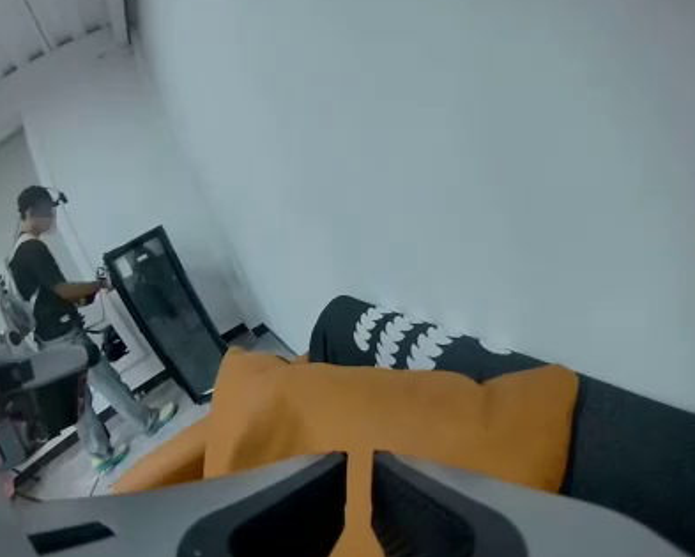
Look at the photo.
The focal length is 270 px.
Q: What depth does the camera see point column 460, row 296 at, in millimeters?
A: Point column 460, row 296 appears at a camera distance of 316mm.
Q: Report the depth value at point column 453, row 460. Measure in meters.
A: The depth of point column 453, row 460 is 0.175m.
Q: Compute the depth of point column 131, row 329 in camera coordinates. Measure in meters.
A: The camera is separated from point column 131, row 329 by 1.832m.
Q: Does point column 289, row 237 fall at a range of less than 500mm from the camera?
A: nope
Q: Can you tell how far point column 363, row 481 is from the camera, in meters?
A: From the viewpoint of this photo, point column 363, row 481 is 0.205m away.
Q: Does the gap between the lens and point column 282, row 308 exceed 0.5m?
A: yep
